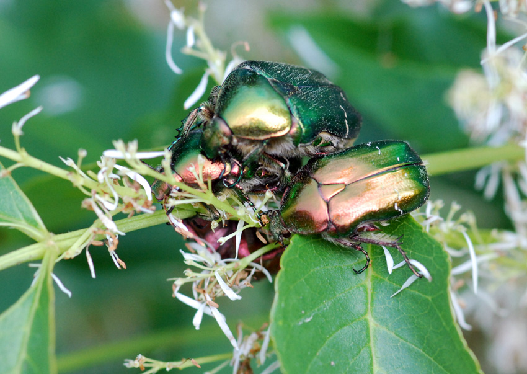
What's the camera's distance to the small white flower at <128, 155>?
6.3 centimetres
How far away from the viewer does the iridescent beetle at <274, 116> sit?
7.2 centimetres
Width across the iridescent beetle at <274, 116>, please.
1.1 centimetres
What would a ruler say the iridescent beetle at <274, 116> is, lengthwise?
1.7 centimetres
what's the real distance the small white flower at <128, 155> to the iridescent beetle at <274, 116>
1.6 centimetres
